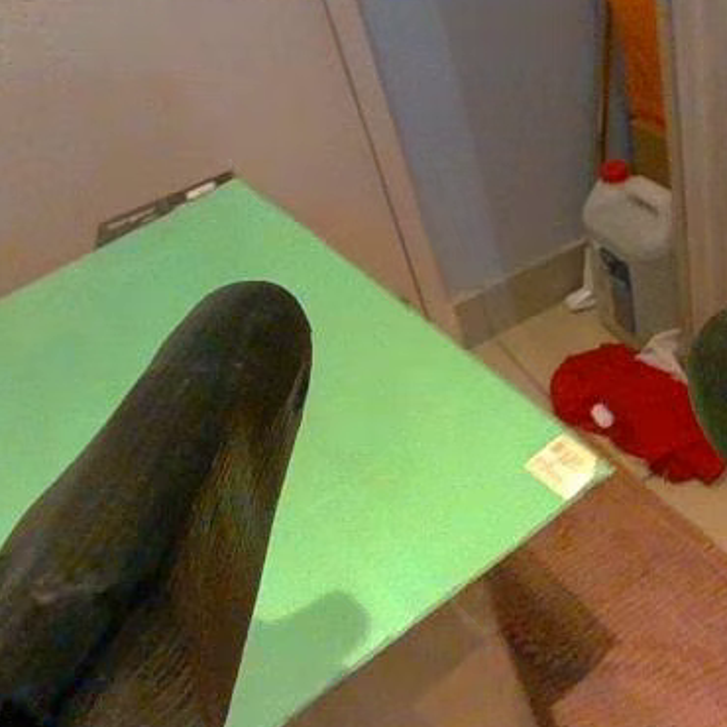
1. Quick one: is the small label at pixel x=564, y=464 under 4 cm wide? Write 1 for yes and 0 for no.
1
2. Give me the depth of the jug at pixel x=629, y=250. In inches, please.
About 41.9 in
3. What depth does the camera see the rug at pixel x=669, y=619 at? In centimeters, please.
About 88.0 cm
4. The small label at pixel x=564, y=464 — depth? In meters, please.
About 0.372 m
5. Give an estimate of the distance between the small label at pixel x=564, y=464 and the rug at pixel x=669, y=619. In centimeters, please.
About 61.5 cm
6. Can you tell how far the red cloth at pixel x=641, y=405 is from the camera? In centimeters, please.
About 107.9 cm
